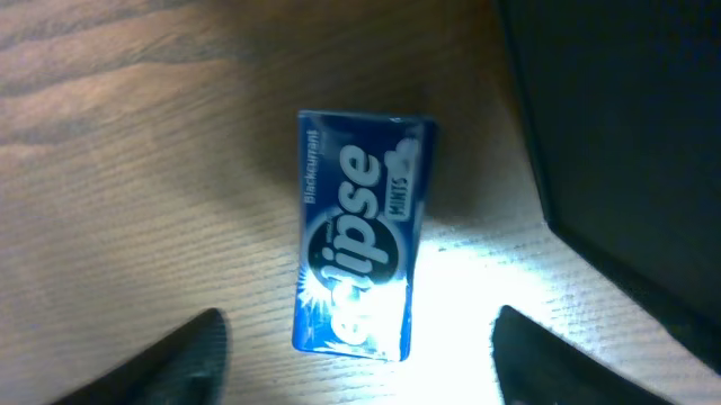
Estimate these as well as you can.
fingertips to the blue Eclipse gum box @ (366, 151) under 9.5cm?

Yep.

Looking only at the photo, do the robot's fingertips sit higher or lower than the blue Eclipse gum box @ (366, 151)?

Lower.

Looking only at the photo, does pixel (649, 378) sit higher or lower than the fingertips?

Lower.

